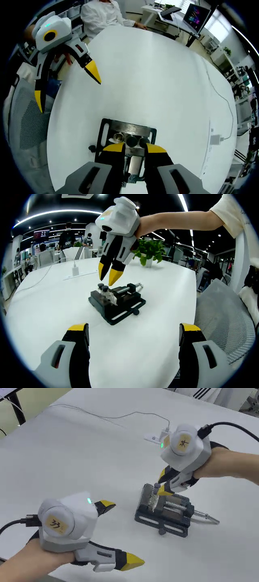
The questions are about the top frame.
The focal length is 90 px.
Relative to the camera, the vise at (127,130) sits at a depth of 0.158 metres.
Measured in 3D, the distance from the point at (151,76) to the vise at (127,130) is 0.180 metres.
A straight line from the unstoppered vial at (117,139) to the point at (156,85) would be 0.188 metres long.
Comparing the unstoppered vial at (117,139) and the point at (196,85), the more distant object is the point at (196,85).
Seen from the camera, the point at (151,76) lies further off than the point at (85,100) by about 0.052 metres.
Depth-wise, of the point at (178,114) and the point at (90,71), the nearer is the point at (90,71).
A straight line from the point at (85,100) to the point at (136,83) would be 0.151 metres long.
